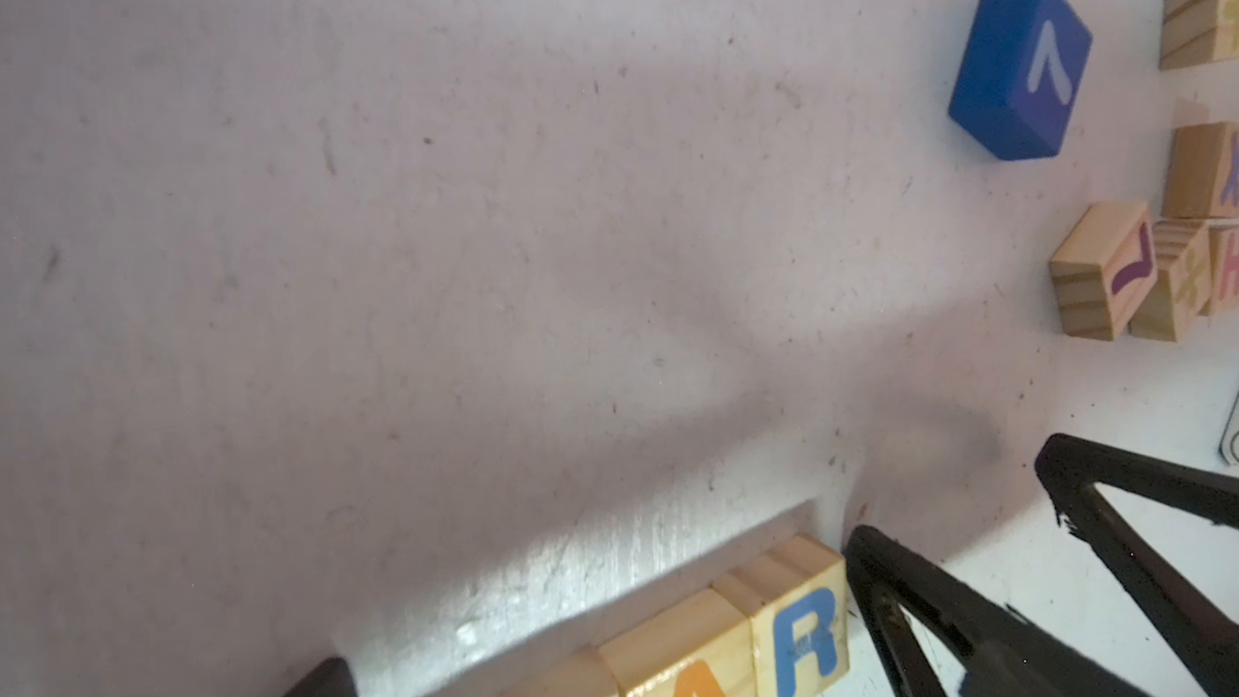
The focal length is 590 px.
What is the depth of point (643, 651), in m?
0.121
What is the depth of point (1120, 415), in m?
0.230
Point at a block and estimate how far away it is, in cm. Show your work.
Position in the image: (1030, 40)
Edges: (965, 51), (1080, 84)
Size in the image = √((1080 − 965)² + (84 − 51)²) = 120 px
Real size ≈ 3.1 cm
Distance = focal length × real size ÷ size in the image = 590 × 3.1 ÷ 120 = 15.2 cm
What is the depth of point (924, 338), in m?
0.160
